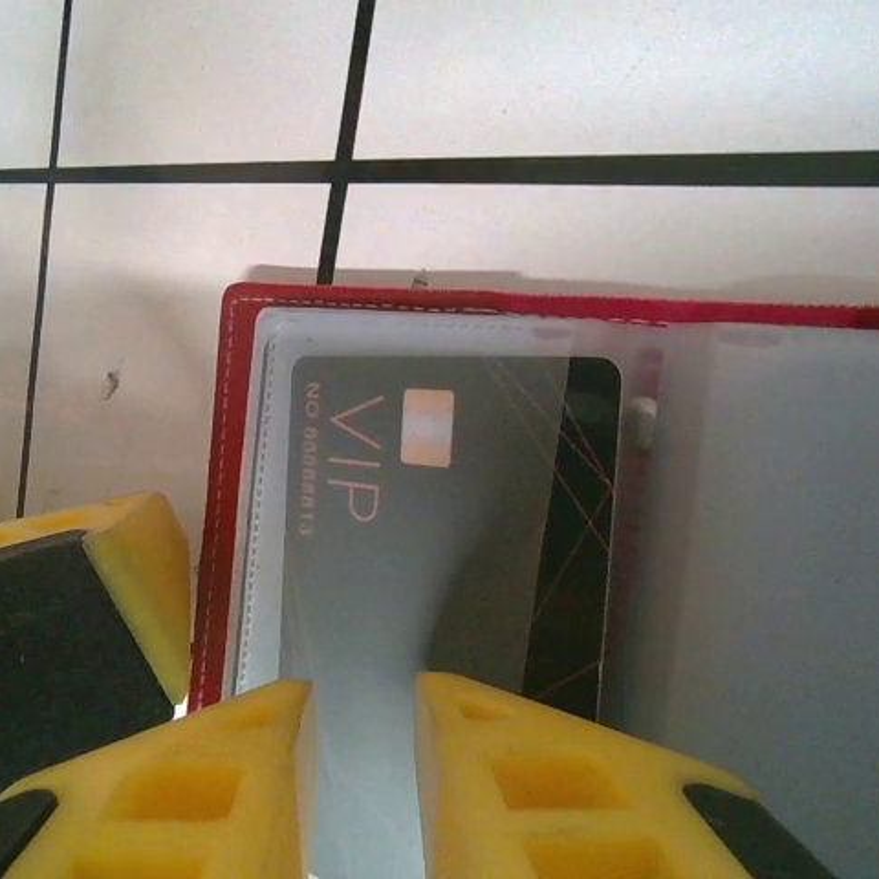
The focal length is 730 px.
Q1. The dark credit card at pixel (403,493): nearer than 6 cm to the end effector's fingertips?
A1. Yes

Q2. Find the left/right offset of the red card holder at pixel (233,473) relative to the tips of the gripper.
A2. 2.4 cm left

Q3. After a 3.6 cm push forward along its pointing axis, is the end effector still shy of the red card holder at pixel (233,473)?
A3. Yes

